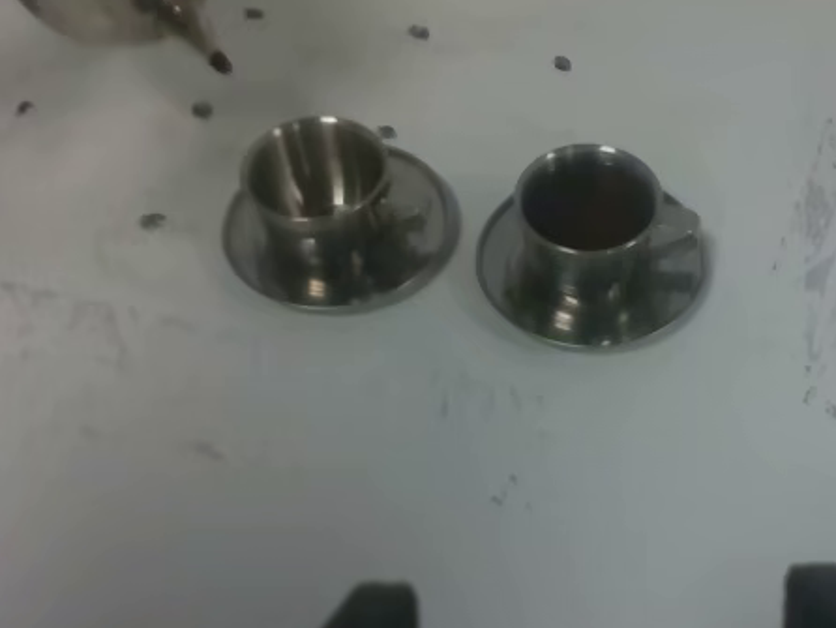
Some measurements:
Find the true width of the cup at (595, 214). Tell me briefly.
The cup at (595, 214): about 6 centimetres.
